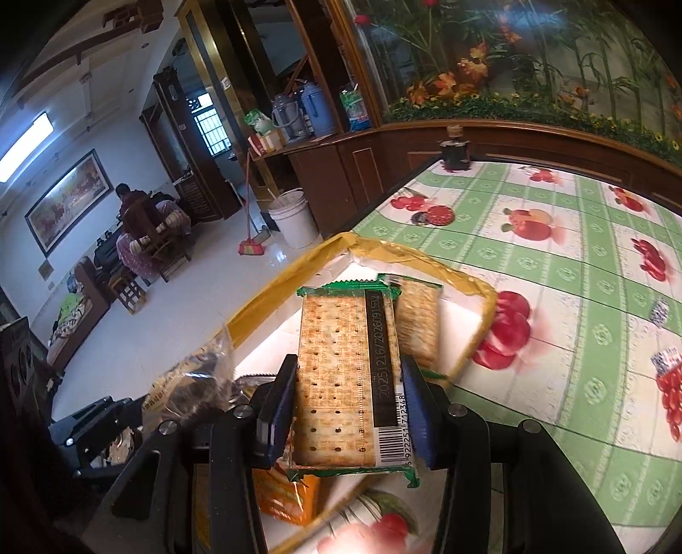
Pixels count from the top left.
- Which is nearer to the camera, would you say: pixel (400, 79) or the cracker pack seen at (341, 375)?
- the cracker pack seen at (341, 375)
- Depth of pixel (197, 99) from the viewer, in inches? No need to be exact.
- approx. 138 inches
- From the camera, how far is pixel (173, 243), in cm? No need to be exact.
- approx. 260 centimetres
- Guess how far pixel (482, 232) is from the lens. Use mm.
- approx. 296 millimetres
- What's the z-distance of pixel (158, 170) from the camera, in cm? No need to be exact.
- approx. 337 centimetres
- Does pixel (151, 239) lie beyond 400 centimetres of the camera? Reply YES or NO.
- NO
